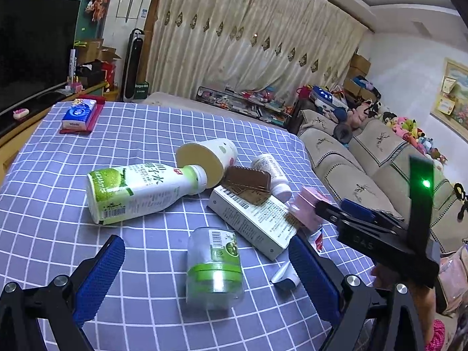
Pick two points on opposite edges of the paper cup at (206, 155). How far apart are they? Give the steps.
True span ≈ 6.3 cm
Endpoints: (190, 142), (225, 170)
Span in pixels = √((225 − 190)² + (170 − 142)²) = 45 px
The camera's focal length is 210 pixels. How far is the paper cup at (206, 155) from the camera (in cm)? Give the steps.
Distance from the camera = focal length × true span ÷ span in pixels = 210 × 6.3 ÷ 45 = 29.4 cm
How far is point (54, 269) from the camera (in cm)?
14.7
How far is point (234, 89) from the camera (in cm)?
262.6
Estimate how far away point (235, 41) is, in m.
2.265
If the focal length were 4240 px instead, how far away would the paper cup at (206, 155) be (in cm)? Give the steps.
Distance from the camera = focal length × true span ÷ span in pixels = 4240 × 6.3 ÷ 45 = 593.6 cm
